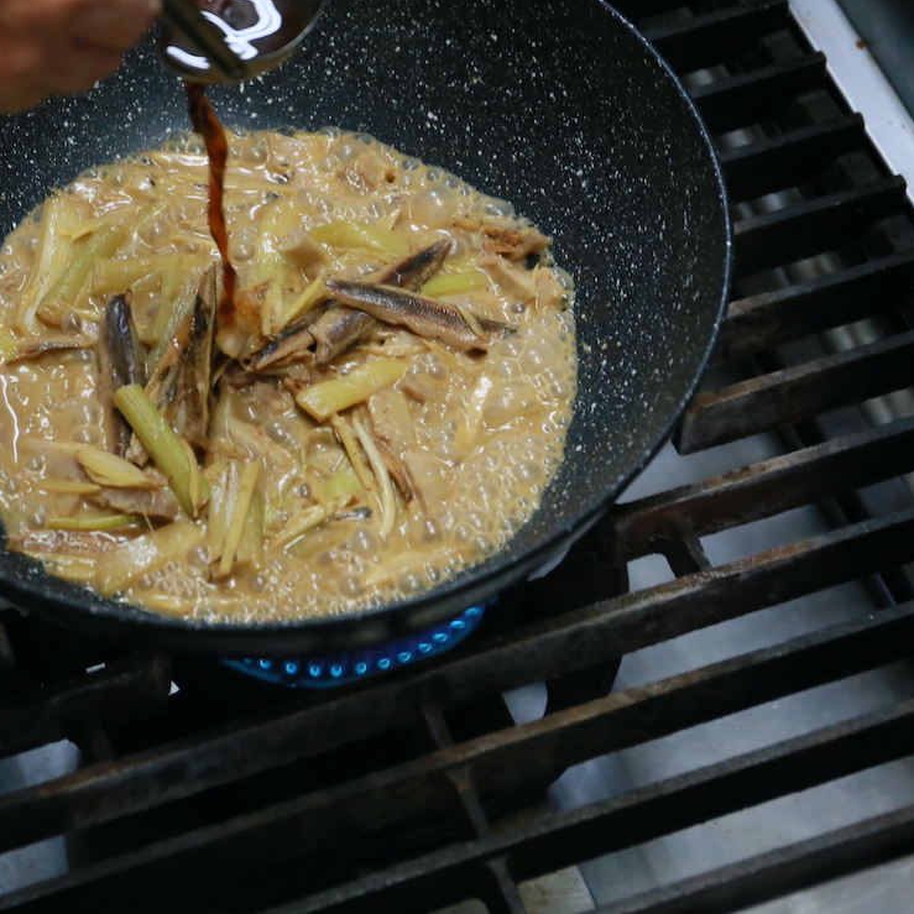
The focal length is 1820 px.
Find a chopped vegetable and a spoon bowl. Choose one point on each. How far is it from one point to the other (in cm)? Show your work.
Chopped vegetable: at (163, 449), depth ≈ 59.0 cm
Spoon bowl: at (238, 26), depth ≈ 61.5 cm
Difference in the image plane ≈ 14.4 cm
Depth difference = 61.5 - 59.0 = 2.5 cm
Total distance = sqrt(difference in the image plane^2 + depth difference^2) = sqrt(14.4^2 + 2.5^2) = 14.6 cm
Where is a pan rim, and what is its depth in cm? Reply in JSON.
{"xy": [330, 622], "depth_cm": 50.3}
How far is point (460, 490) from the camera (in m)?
0.598
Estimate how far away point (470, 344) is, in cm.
62.6
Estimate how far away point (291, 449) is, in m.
0.610
